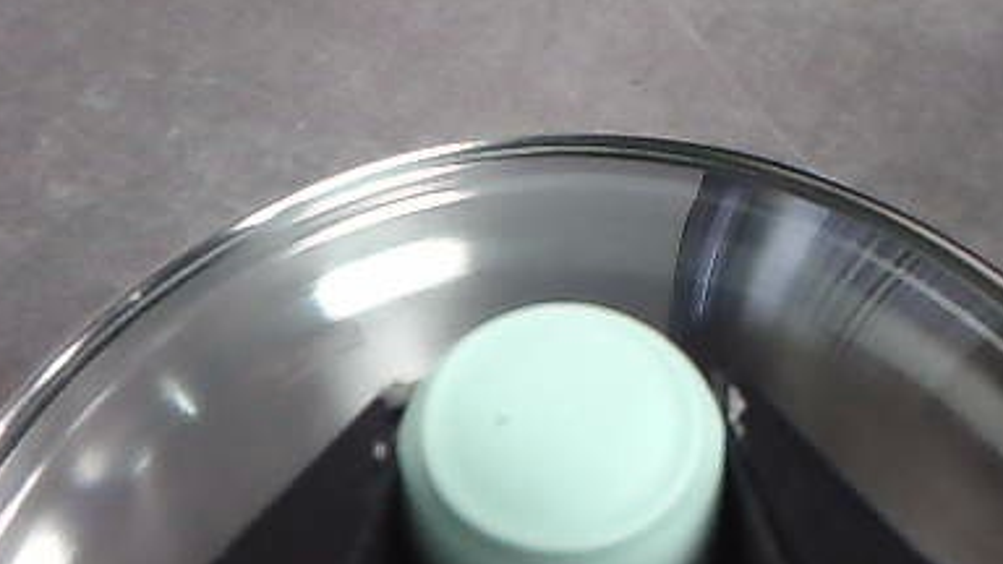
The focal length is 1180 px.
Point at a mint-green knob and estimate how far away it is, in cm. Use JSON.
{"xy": [562, 434], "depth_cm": 9.9}
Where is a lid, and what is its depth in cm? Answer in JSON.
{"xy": [946, 392], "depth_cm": 16.0}
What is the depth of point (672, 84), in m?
0.417
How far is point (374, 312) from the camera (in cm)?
17.6
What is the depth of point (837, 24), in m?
0.439
